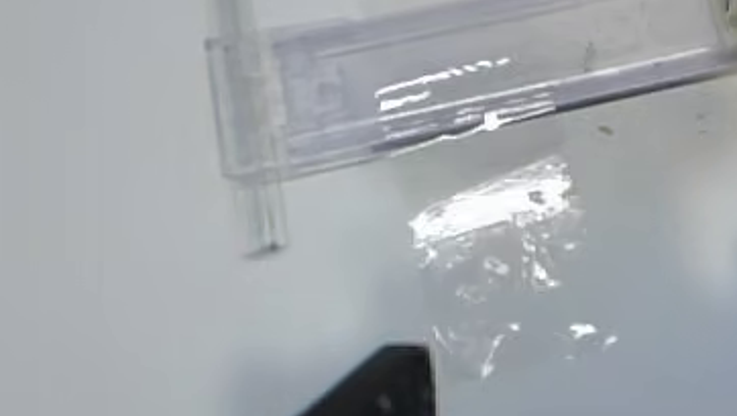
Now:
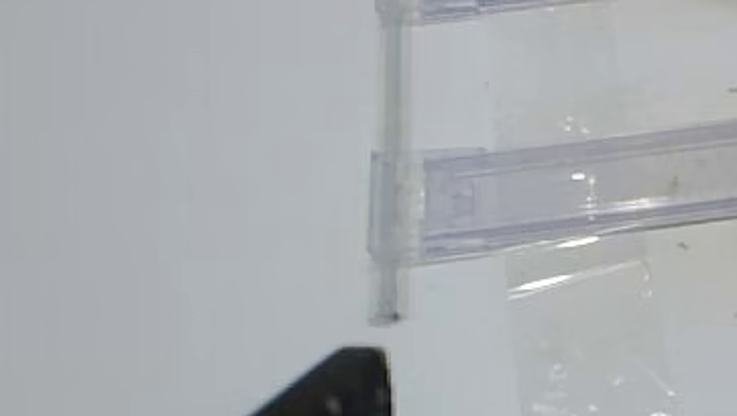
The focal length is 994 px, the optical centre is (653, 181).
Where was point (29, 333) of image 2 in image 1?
out of view
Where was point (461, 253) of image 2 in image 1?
[339, 161]
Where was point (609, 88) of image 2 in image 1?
out of view
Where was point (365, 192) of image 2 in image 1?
[207, 87]
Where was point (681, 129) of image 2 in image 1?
out of view
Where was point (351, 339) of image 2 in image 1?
[224, 280]
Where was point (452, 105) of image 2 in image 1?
out of view
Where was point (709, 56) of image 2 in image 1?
out of view
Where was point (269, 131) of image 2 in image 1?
[69, 9]
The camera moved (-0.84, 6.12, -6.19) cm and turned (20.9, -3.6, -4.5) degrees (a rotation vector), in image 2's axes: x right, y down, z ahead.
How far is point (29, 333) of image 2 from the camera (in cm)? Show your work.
Same point in image 1: out of view, so can't triangulate
Estimated depth ≈ 30.7 cm
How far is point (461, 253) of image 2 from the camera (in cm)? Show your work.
Same point in image 1: (339, 161)
Lens distortion: small
Without the rotation = (339, 161) rotated by (-20.9, 3.6, 4.5) degrees = (379, 510)
Disparity in y = 510 − 253 = 257 px
Pixels from centre = 510 − 181 = 329 px
Depth = (focal length × move down − pixels from centre × move ahead) / disparity = (994 × 6.12 − 329 × (-6.19)) / 257 = (6083.28 − (-2036.51)) / 257 = 8119.79 / 257 = 31.6 cm
